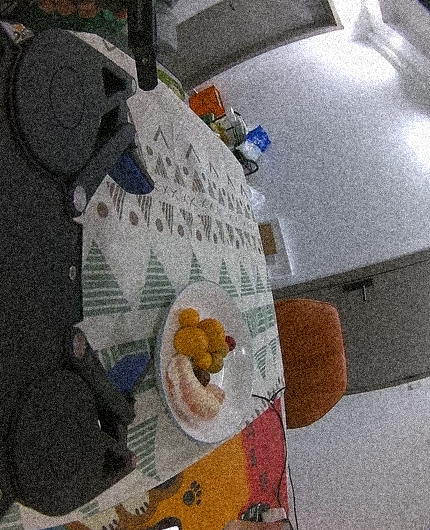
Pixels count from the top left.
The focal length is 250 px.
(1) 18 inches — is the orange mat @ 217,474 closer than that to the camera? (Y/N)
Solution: Y
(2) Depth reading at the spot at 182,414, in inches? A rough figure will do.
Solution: 9 inches
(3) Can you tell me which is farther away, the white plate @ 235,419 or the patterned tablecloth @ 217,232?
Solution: the patterned tablecloth
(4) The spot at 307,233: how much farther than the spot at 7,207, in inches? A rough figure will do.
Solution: 68 inches
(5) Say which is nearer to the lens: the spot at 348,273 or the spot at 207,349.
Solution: the spot at 207,349
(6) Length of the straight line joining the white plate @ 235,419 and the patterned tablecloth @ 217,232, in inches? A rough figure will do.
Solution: 12 inches
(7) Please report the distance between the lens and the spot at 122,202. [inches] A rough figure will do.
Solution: 11 inches
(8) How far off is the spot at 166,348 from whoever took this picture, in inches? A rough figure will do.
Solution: 10 inches
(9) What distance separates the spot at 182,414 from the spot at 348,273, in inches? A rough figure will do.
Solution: 65 inches
